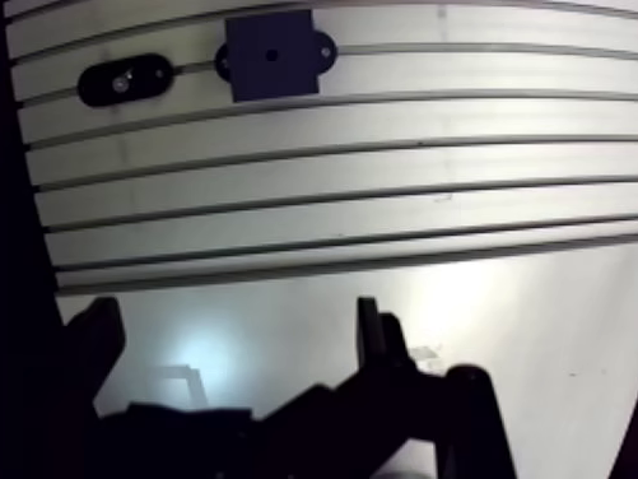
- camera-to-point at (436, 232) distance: 53cm
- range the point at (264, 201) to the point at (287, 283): 9cm
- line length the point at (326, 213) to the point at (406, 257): 10cm
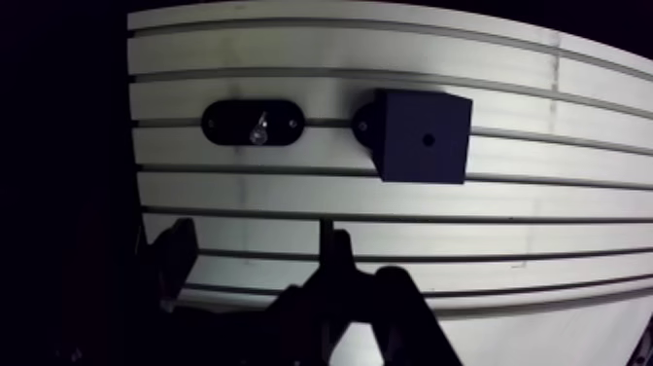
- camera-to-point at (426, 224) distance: 40cm
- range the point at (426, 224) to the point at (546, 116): 19cm
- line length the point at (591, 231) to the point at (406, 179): 31cm
